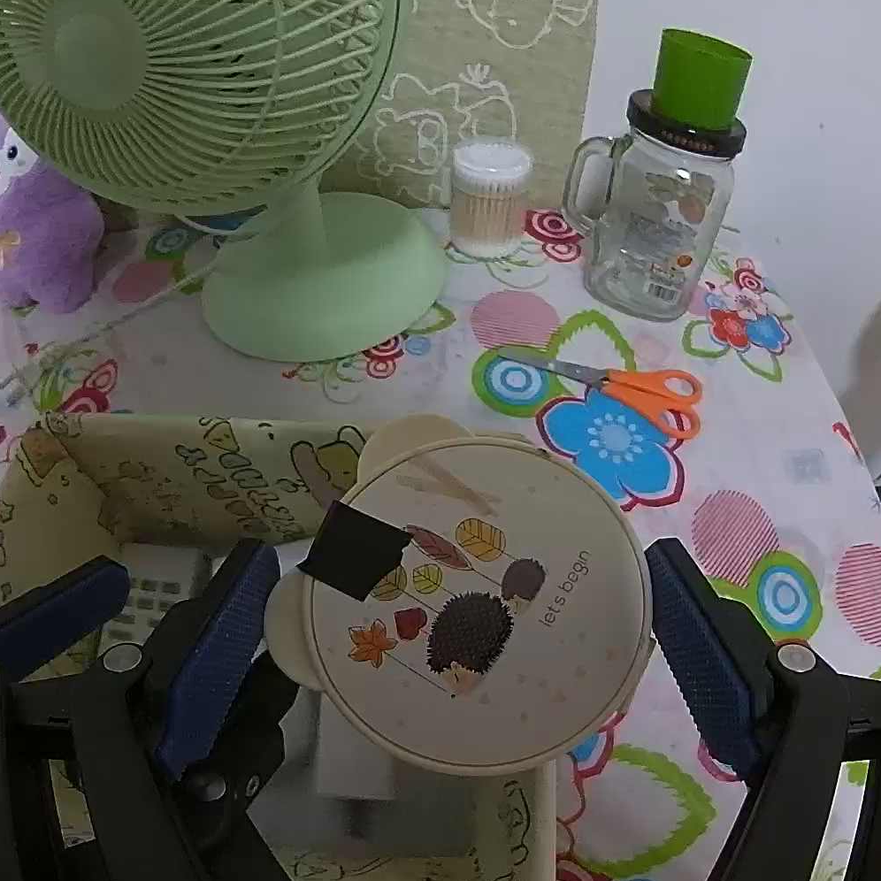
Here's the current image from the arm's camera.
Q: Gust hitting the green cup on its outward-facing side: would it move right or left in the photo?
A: left
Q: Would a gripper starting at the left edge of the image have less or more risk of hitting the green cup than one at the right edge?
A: less
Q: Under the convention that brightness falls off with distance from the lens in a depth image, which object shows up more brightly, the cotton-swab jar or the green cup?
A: the green cup
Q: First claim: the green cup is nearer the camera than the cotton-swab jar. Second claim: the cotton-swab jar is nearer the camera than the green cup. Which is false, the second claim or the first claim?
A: the second claim
